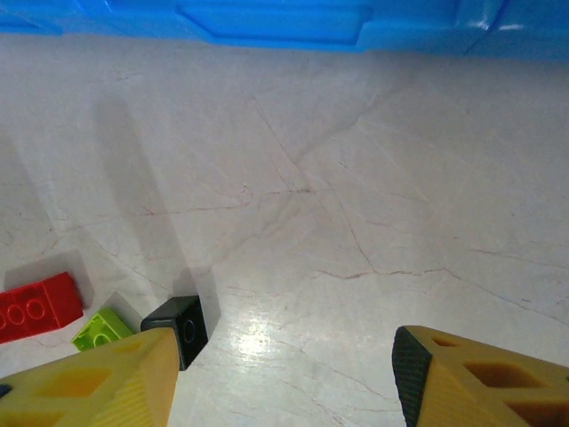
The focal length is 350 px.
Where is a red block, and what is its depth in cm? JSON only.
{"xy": [38, 307], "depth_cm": 21.5}
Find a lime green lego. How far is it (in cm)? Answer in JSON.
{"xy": [105, 328], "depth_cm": 22.2}
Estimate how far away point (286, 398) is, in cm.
21.3
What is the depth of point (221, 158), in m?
0.20
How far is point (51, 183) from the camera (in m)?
0.22
